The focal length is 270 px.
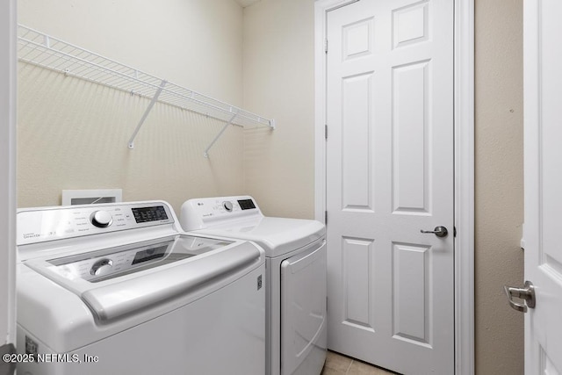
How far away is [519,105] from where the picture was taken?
1.46 m

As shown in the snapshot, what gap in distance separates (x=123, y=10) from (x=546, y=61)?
182cm

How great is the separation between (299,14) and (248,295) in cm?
206

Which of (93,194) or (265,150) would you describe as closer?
(93,194)

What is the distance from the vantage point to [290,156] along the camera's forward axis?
7.05 ft

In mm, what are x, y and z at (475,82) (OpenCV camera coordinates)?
(1106, -594, 1554)

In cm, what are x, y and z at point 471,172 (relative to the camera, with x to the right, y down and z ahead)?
(108, -8, 155)

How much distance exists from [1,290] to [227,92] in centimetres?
204

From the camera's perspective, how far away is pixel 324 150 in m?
2.00

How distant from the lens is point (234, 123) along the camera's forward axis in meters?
2.25

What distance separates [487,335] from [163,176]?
6.90 feet

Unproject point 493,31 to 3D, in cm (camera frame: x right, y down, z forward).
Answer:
(117, -86, 151)

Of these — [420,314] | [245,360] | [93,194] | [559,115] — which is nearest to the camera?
[559,115]

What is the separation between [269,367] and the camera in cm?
120

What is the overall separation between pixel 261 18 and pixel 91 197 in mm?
1889

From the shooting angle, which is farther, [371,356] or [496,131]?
[371,356]

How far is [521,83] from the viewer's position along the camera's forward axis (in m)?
1.45

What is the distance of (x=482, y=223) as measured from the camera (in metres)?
1.55

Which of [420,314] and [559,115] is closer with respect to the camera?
[559,115]

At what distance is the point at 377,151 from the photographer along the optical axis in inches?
71.8

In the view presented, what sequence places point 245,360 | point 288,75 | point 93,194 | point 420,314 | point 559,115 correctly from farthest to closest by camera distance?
point 288,75
point 420,314
point 93,194
point 245,360
point 559,115

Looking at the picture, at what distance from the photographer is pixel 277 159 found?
2.20 meters

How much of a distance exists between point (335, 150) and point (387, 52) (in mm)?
710
